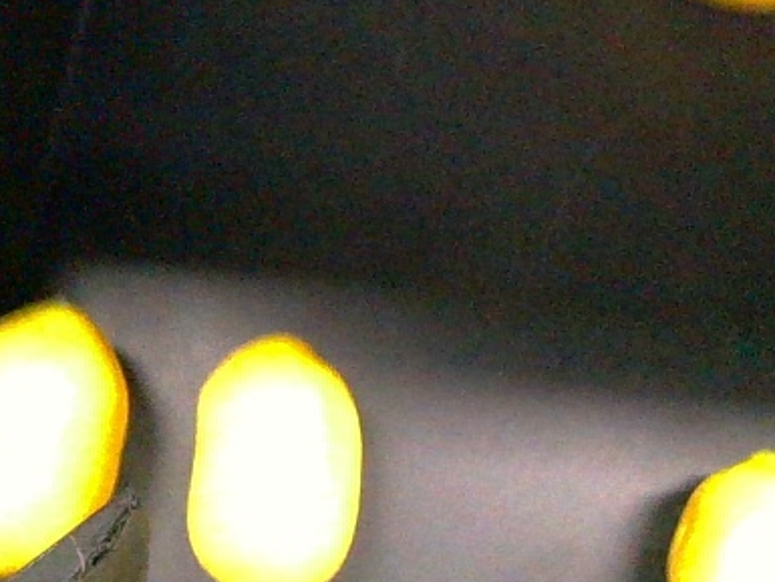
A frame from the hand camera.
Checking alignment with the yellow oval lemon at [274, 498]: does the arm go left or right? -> Left
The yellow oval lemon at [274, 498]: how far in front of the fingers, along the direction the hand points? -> 10.7 cm
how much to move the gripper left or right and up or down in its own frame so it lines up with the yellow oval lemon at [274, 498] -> Left by 4.9 cm, down by 8.8 cm
